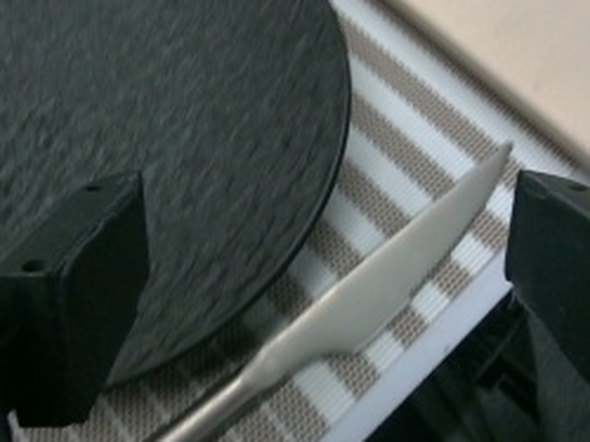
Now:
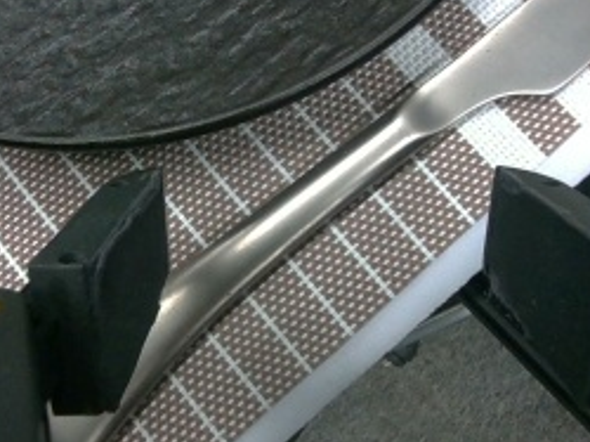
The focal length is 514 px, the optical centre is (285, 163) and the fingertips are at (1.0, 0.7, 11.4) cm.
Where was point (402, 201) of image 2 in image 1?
[250, 437]
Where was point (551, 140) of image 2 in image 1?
[359, 387]
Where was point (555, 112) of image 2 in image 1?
[363, 364]
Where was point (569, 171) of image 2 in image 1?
[372, 416]
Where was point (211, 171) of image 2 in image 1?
[116, 421]
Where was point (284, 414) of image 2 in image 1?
out of view
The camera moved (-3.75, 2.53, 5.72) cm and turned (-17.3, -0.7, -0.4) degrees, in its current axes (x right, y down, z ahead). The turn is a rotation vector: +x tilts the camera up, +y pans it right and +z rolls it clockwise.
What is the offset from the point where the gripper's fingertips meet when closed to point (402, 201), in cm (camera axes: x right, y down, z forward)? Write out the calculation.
Match in image 1: (250, 437)
Lens distortion: small
With the camera's turn undone = (250, 437) rotated by (17.3, 0.7, 0.4) degrees = (258, 260)
Parallax in x = 258 - 402 = -144 px
Pixels from centre = 258 - 285 = -27 px
Depth = (focal length × move right - pixels from centre × move ahead) / parallax = (514 × (-3.75) - (-27) × 5.72) / (-144) = (-1927.5 - (-154.44)) / (-144) = -1773.06 / (-144) = 12.3 cm
Right of the camera = (x - centre x) × depth / focal length = (402 - 285) × 12.3 / 514 = 2.8 cm
Down from the camera = (y - centre y) × depth / focal length = (201 - 163) × 12.3 / 514 = 0.9 cm
From the fingertips = (right, down, depth) - fingertips = (2.8, 0.9, 12.3) - (1.0, 0.7, 11.4) = (1.8, 0.2, 0.9) cm
Between the fingers? maybe
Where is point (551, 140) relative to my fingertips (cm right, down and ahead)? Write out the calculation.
Match in image 1: (359, 387)
Lens distortion: small
With the camera's turn undone = (359, 387) rotated by (17.3, 0.7, 0.4) degrees = (359, 220)
Parallax in x = 359 - 551 = -192 px
Pixels from centre = 359 - 285 = 74 px
Depth = (focal length × move right - pixels from centre × move ahead) / parallax = (514 × (-3.75) - 74 × 5.72) / (-192) = (-1927.5 - 423.28) / (-192) = -2350.78 / (-192) = 12.2 cm
Right of the camera = (x - centre x) × depth / focal length = (551 - 285) × 12.2 / 514 = 6.3 cm
Down from the camera = (y - centre y) × depth / focal length = (140 - 163) × 12.2 / 514 = -0.5 cm
From the fingertips = (right, down, depth) - fingertips = (6.3, -0.5, 12.2) - (1.0, 0.7, 11.4) = (5.3, -1.2, 0.8) cm
Between the fingers? no
